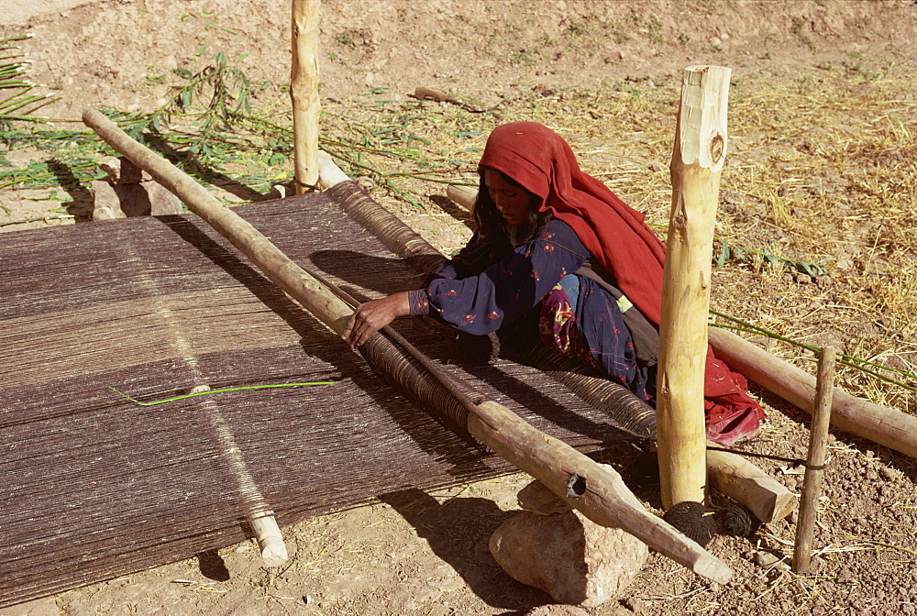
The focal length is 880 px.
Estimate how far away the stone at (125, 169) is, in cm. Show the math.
Edge pixels: (99, 164), (151, 179)
Physical size: about 30.5 cm
Size in pixels = sqrt((151 - 99)^2 + (179 - 164)^2) = 54 px
Distance = focal length * physical size / size in pixels = 880 * 30.5 / 54 = 497.0 cm
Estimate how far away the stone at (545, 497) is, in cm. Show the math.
Edge pixels: (527, 484), (564, 512)
Physical size: about 13.0 cm
Size in pixels = sqrt((564 - 527)^2 + (512 - 484)^2) = 46 px
Distance = focal length * physical size / size in pixels = 880 * 13.0 / 46 = 248.7 cm
